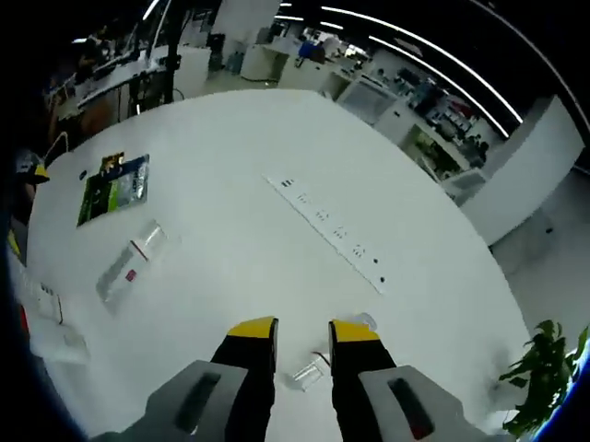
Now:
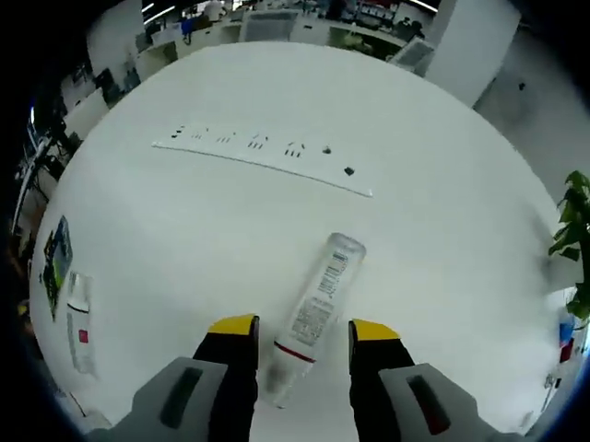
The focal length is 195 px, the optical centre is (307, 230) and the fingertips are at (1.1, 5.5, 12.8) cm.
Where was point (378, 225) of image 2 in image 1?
[382, 314]
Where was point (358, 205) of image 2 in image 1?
[371, 298]
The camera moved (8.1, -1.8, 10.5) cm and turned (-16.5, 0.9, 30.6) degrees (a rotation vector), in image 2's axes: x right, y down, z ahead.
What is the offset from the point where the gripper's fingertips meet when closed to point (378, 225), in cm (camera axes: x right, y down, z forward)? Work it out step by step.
Same point in image 1: (382, 314)
Lens distortion: too large to triangulate
Estimated depth ≈ 16.5 cm
Right of the camera ≈ 6.3 cm
Down from the camera ≈ -0.5 cm
From the fingertips = (right, down, depth) − fingertips = (6.3, -0.5, 16.5) − (1.1, 5.5, 12.8) = (5.2, -6.0, 3.7) cm
Would closing now pinch that exact spot? no
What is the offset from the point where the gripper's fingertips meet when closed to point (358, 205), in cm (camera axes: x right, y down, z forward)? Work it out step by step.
Same point in image 1: (371, 298)
Lens distortion: too large to triangulate
Estimated depth ≈ 17.1 cm
Right of the camera = (x − centre x) × depth / focal length = (358 − 307) × 17.1 / 195 = 4.5 cm
Down from the camera = (y − centre y) × depth / focal length = (205 − 230) × 17.1 / 195 = -2.2 cm
From the fingertips = (right, down, depth) − fingertips = (4.5, -2.2, 17.1) − (1.1, 5.5, 12.8) = (3.4, -7.7, 4.3) cm
Would closing now pinch that exact spot? no
